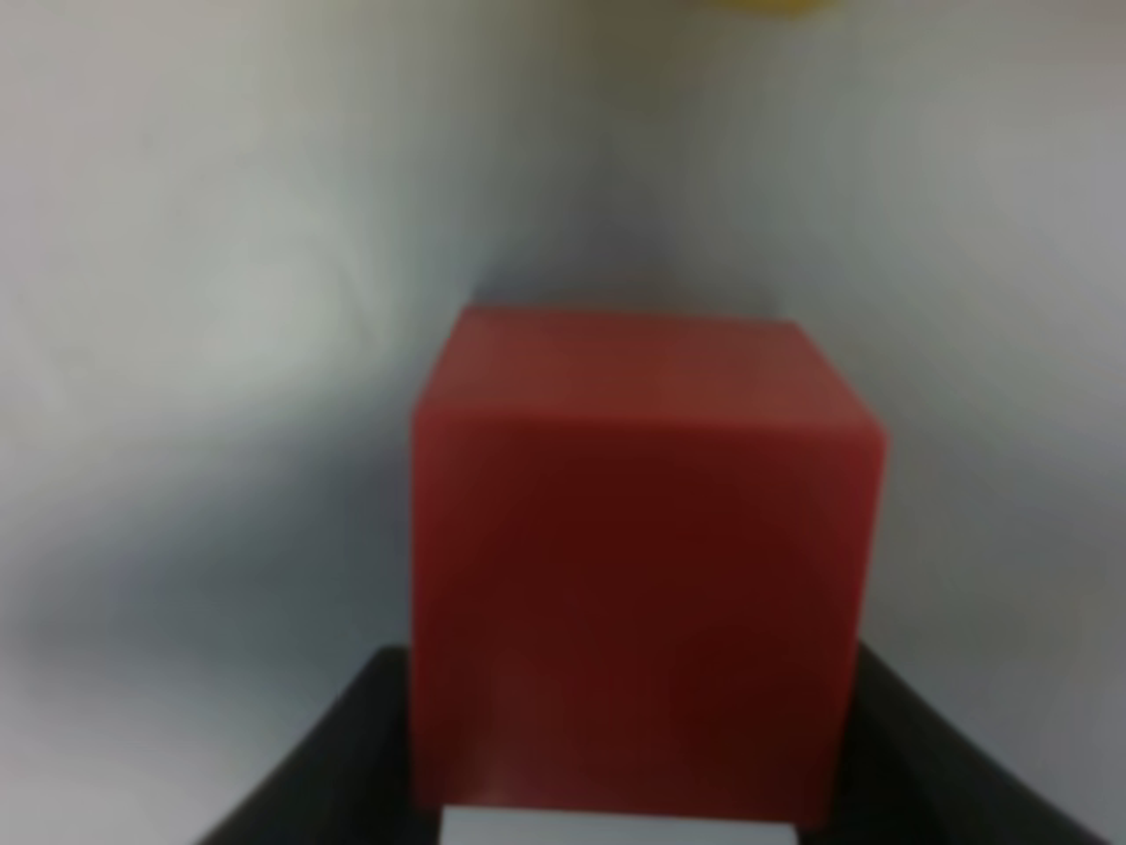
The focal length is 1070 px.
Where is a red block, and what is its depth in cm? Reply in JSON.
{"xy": [646, 492], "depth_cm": 9.6}
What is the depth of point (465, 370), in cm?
10.3
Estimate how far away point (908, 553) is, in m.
0.138
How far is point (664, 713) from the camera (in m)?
0.103
